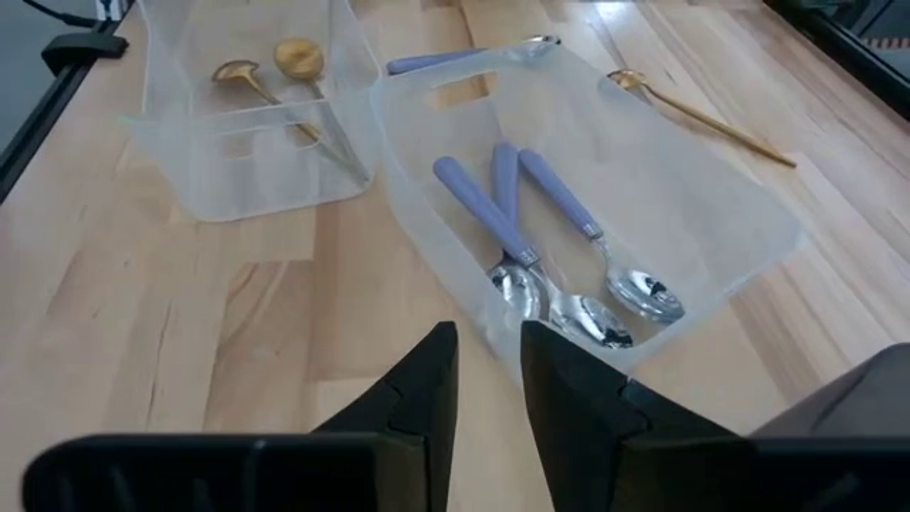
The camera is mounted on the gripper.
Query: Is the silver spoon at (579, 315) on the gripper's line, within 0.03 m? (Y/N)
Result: N
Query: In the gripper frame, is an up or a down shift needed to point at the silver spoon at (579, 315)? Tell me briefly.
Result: It's down in the gripper's frame.
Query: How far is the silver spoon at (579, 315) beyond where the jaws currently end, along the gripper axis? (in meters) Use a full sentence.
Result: Counting only the direction the gripper points, the silver spoon at (579, 315) is ahead of the jaw tips by 0.131 m.
